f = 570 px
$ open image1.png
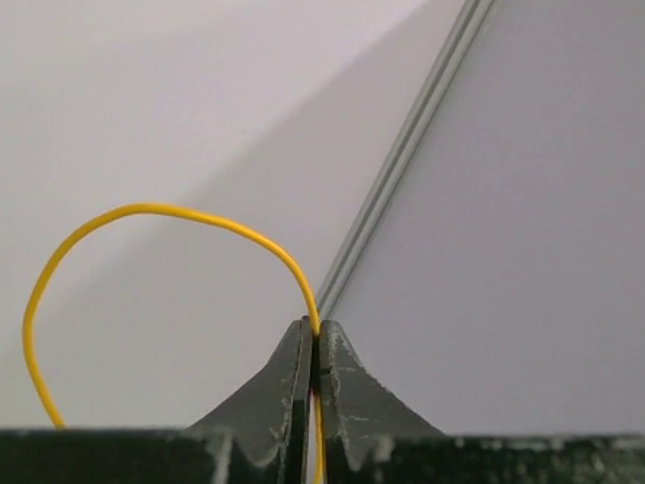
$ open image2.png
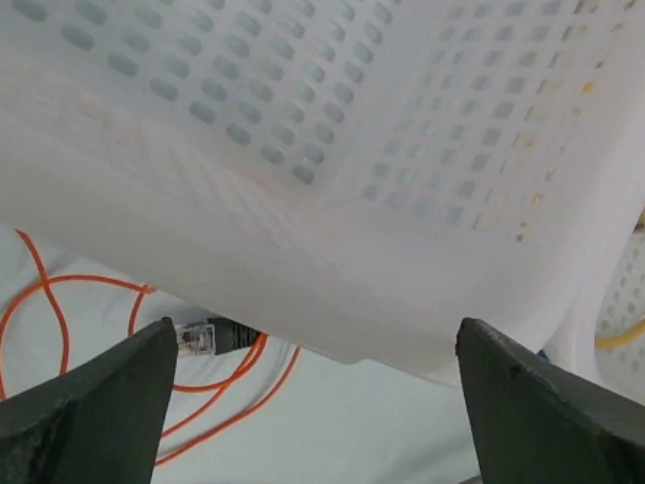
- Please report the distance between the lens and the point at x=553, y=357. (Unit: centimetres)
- About 17.5 centimeters
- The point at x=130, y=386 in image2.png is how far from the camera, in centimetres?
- About 11.4 centimeters
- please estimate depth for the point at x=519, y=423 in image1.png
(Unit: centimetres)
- About 77.8 centimeters
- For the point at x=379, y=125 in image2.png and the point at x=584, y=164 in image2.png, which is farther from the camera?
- The point at x=379, y=125 in image2.png
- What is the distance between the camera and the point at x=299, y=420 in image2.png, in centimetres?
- About 25.2 centimeters
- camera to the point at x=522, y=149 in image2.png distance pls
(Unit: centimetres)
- About 19.1 centimeters
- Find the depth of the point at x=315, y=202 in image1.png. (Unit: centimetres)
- About 82.4 centimeters
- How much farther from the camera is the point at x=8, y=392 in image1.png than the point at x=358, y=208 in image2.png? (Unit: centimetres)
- 38.1 centimeters
